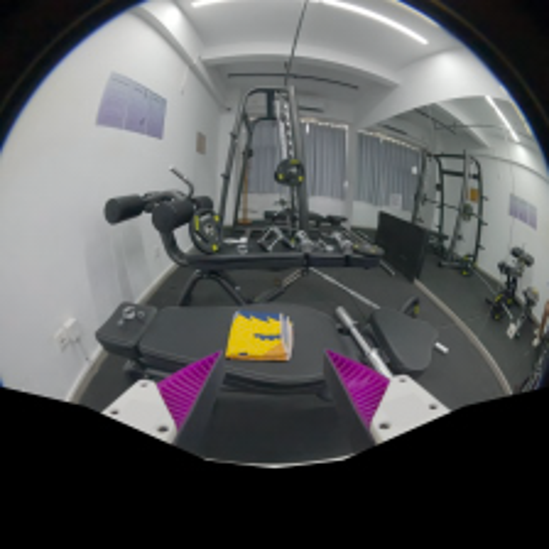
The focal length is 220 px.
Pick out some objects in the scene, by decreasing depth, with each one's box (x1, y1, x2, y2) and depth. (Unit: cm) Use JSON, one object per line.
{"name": "gray curtain", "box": [355, 132, 422, 211], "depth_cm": 448.1}
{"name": "gray curtain", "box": [248, 123, 346, 199], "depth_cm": 434.5}
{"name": "black flat panel", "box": [375, 211, 429, 282], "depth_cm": 254.6}
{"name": "black weight plate", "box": [274, 159, 304, 186], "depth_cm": 218.1}
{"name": "dumbbell", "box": [331, 233, 353, 255], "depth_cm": 125.5}
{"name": "dumbbell", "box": [294, 230, 314, 252], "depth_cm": 119.6}
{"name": "black weight plate", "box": [189, 211, 223, 255], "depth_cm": 112.4}
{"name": "yellow and blue towel", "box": [225, 311, 292, 360], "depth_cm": 64.4}
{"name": "black weight bench", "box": [96, 301, 439, 397], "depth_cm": 59.7}

